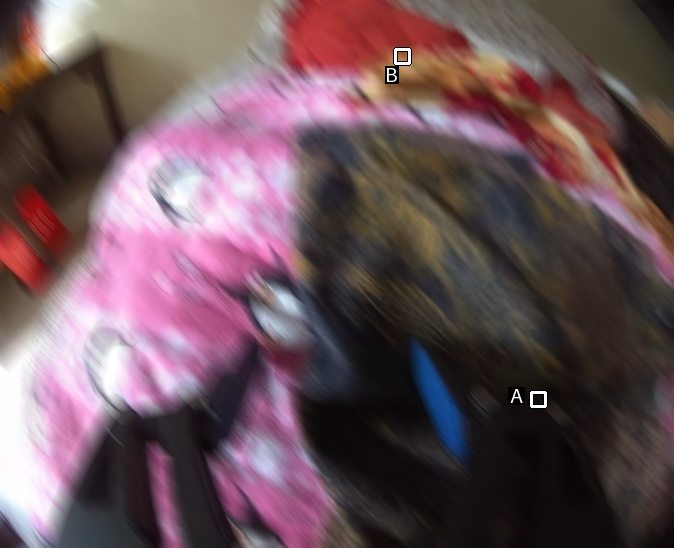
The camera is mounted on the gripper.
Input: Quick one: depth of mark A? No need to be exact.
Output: 11 cm.
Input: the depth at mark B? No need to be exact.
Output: 35 cm.
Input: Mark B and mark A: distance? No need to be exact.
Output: 51 cm.
